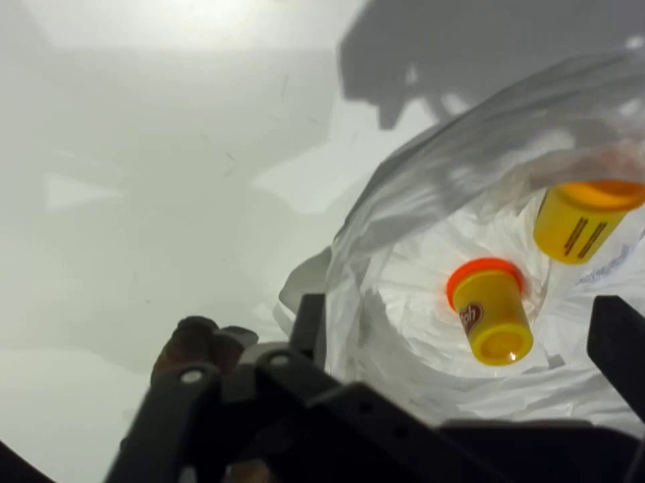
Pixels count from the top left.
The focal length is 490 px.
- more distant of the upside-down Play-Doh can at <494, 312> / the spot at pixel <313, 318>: upside-down Play-Doh can at <494, 312>
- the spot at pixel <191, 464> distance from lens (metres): 0.089
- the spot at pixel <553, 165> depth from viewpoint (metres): 0.222
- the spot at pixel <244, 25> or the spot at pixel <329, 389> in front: spot at pixel <329, 389>
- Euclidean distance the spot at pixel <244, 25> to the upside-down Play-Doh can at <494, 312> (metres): 0.211
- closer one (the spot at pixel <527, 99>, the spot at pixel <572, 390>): spot at pixel <527, 99>
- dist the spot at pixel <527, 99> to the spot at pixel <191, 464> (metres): 0.228
